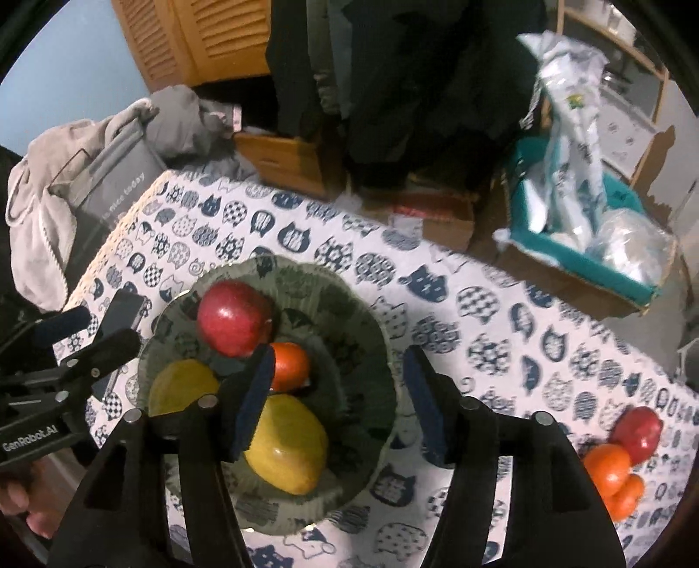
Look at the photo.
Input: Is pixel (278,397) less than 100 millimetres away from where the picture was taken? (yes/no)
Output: no
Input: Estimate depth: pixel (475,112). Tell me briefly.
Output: 342 millimetres.
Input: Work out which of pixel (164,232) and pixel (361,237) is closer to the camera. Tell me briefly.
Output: I'd say pixel (361,237).
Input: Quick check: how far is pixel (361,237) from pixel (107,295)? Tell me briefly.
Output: Somewhere around 390 millimetres.
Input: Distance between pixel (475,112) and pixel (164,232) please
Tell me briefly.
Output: Looks like 532 millimetres.
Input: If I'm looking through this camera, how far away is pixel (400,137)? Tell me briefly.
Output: About 389 millimetres from the camera.
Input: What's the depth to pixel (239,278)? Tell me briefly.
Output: Roughly 284 millimetres.
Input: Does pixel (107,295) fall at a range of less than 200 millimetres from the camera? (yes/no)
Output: no
